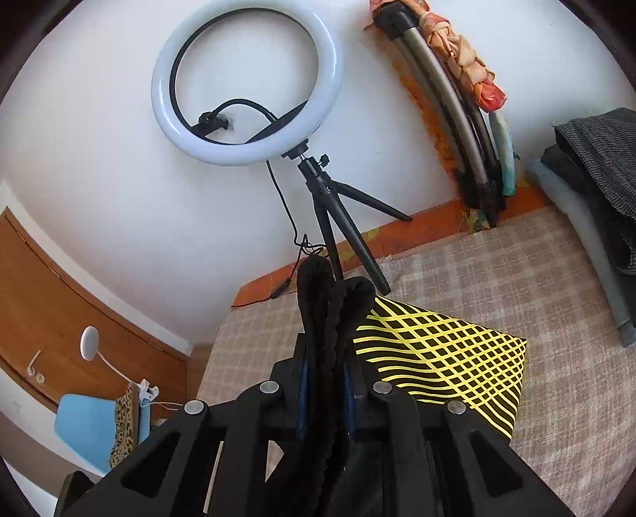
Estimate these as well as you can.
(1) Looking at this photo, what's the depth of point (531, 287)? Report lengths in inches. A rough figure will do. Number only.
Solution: 8
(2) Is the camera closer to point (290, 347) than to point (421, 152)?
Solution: no
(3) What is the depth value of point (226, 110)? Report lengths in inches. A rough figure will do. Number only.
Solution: 11
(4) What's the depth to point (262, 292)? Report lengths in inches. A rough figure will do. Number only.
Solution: 23
